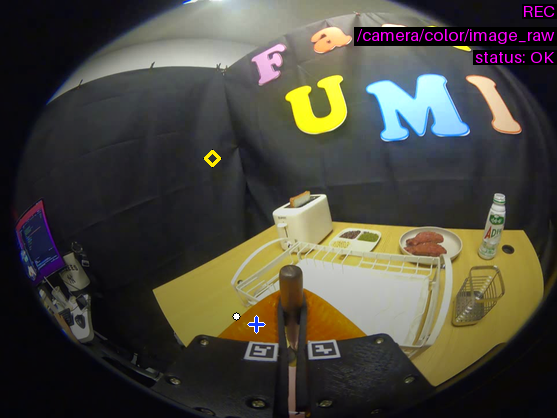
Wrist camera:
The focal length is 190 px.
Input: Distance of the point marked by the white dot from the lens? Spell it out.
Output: thirty-five centimetres
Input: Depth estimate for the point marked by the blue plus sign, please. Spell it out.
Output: nine centimetres
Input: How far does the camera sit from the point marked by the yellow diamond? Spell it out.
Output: one hundred two centimetres
